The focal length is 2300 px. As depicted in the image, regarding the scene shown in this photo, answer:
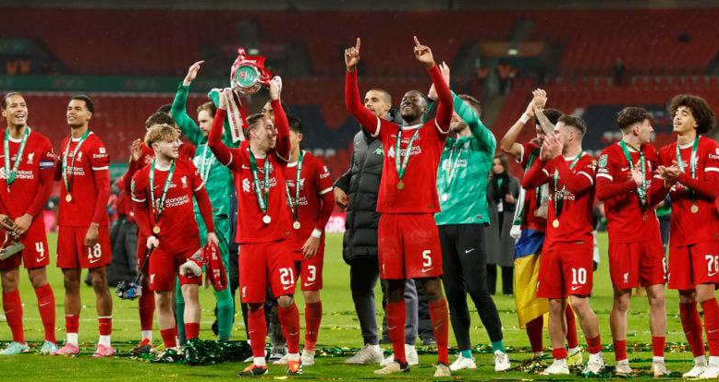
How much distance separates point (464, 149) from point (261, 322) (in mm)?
2430

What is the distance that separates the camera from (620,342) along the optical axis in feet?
57.6

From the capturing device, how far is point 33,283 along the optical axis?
2118 cm

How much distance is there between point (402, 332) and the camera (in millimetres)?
17925

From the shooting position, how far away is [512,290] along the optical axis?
3631cm

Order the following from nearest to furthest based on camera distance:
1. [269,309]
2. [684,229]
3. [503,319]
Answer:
[684,229], [269,309], [503,319]

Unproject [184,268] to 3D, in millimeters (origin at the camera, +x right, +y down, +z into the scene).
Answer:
(-1476, 658, 19396)

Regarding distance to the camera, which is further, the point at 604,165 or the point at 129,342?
the point at 129,342

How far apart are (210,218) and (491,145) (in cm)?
264

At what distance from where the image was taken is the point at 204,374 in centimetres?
1818

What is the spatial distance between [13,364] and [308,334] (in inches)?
98.2

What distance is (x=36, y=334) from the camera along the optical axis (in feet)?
80.9

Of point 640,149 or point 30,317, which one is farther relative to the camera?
point 30,317

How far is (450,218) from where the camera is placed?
60.4ft

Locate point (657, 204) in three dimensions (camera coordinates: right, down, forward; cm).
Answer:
(231, 10, 1776)

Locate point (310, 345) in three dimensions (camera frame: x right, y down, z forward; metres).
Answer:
(-0.41, 1.32, 19.61)

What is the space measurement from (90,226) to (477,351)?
12.5 ft

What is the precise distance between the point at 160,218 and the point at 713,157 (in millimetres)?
5158

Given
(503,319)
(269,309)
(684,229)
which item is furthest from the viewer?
(503,319)

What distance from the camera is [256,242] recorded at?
17756 mm

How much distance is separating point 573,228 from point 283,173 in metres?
2.39

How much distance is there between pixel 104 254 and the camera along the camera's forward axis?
20.5 metres

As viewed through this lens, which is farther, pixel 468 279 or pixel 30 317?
pixel 30 317
